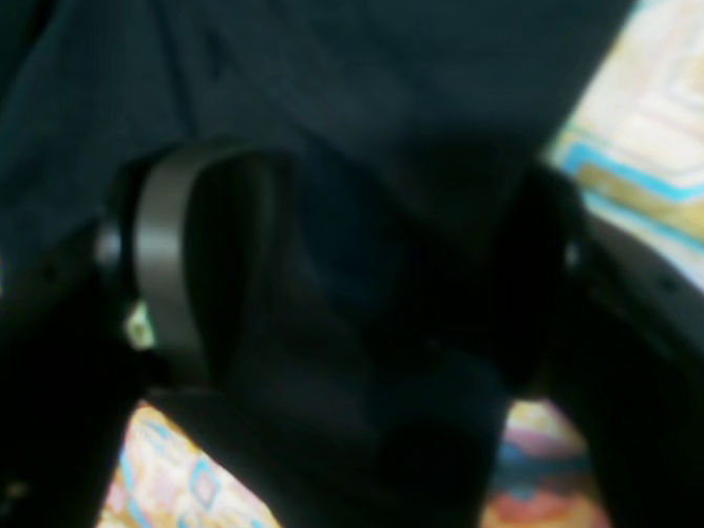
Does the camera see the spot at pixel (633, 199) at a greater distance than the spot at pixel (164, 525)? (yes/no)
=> no
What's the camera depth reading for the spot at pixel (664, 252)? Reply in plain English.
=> Roughly 0.095 m.
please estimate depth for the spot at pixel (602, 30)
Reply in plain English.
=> It's roughly 0.090 m from the lens.
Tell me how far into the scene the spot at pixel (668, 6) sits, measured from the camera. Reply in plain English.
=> Depth: 0.084 m.
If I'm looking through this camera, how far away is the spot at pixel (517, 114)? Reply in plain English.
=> Maybe 0.100 m.
